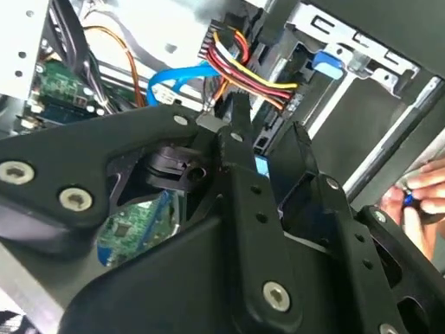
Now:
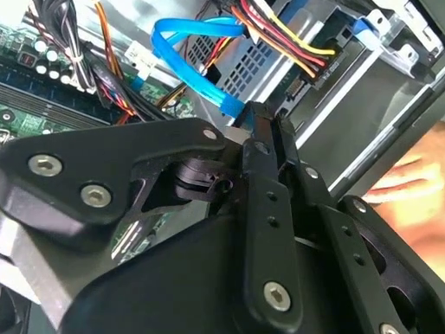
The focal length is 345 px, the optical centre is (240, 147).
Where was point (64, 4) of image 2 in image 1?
[86, 63]
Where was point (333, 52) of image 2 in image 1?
[296, 85]
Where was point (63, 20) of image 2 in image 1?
[88, 74]
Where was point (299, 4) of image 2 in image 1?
[277, 39]
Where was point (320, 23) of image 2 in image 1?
[284, 60]
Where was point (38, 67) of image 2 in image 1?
[88, 107]
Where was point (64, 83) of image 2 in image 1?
hidden
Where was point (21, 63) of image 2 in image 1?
[76, 105]
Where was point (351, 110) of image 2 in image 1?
[355, 129]
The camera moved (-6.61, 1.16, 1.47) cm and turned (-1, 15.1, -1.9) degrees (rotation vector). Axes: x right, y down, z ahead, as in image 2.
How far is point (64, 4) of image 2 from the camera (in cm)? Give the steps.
Match in image 1: (86, 63)
Lens distortion: small
Corrected for the turn = (86, 63) rotated by (1, -15.1, 1.9) degrees = (-38, 33)
Shift in x = -38 - 64 = -102 px
Pixels from centre = -38 - 240 = -278 px
Depth = (focal length * move right - pixels from centre * move ahead) / shift = (345 * (-6.61) - (-278) * 1.47) / (-102) = (-2280.45 - (-408.66)) / (-102) = -1871.79 / (-102) = 18.4 cm
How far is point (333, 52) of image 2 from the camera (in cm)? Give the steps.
Match in image 1: (296, 85)
Lens distortion: small
Corrected for the turn = (296, 85) rotated by (1, -15.1, 1.9) degrees = (207, 80)
Shift in x = 207 - 333 = -126 px
Pixels from centre = 207 - 240 = -33 px
Depth = (focal length * move right - pixels from centre * move ahead) / shift = (345 * (-6.61) - (-33) * 1.47) / (-126) = (-2280.45 - (-48.51)) / (-126) = -2231.94 / (-126) = 17.7 cm
